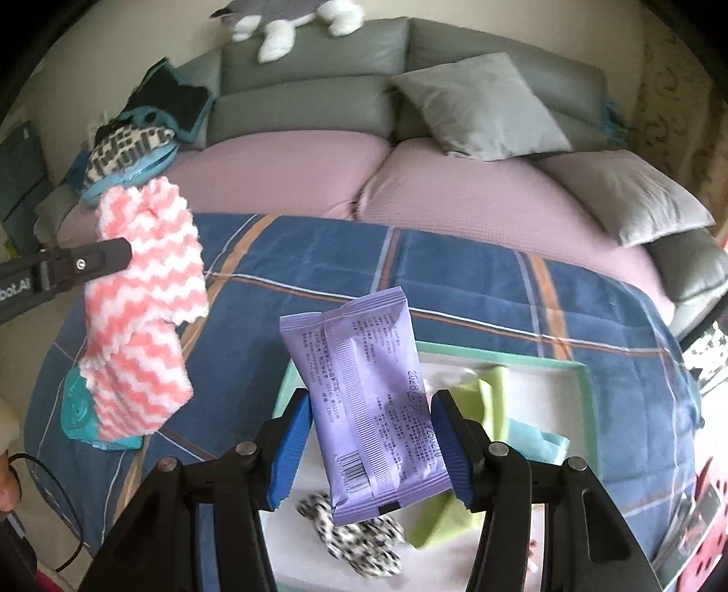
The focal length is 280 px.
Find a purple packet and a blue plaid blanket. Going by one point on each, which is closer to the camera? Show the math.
Purple packet: pixel (355, 354), depth ≈ 12.0 cm
Blue plaid blanket: pixel (471, 294), depth ≈ 31.6 cm
Compare the depths: 12.0 < 31.6
Closer: purple packet
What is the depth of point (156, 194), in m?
0.117
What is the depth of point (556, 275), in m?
0.344
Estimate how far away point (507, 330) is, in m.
0.286
